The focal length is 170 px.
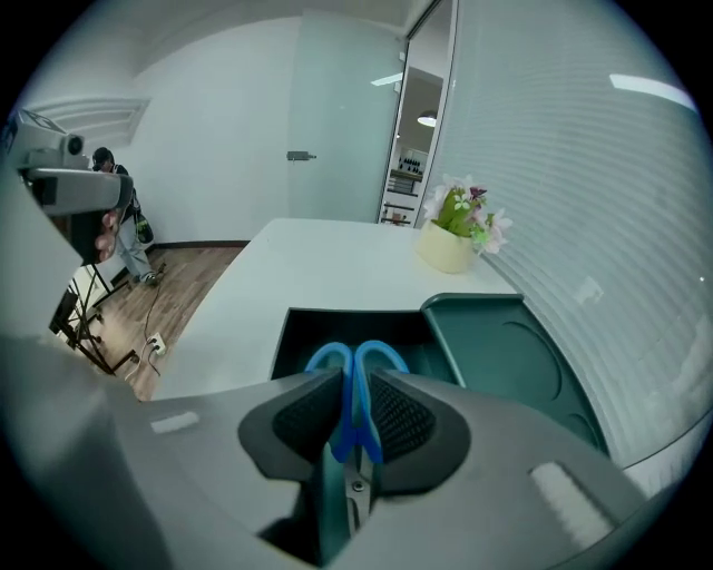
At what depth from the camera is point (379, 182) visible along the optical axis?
5.284 feet

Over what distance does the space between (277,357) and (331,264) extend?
0.726 ft

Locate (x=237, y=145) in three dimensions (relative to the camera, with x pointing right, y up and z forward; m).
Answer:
(-1.080, 1.265, 1.069)

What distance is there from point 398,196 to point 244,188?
5.722 ft

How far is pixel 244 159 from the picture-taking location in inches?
45.79

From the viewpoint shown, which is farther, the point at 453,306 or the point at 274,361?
the point at 453,306

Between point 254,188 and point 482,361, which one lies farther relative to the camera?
point 254,188

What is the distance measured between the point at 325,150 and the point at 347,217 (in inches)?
27.79

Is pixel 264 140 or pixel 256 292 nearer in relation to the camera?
pixel 256 292

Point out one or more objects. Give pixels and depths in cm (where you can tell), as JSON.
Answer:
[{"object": "box", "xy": [302, 335], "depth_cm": 16.0}, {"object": "blue-handled scissors", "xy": [357, 369]}]

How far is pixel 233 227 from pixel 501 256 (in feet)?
7.089

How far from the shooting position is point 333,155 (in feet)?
4.280

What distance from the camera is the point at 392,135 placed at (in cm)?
130.3

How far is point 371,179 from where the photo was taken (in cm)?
157.1

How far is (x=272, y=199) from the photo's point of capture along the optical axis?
4.730 feet

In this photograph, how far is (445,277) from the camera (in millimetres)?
327

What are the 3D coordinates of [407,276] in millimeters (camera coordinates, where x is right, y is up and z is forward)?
(95, 15, 311)

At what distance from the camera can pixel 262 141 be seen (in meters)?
1.097
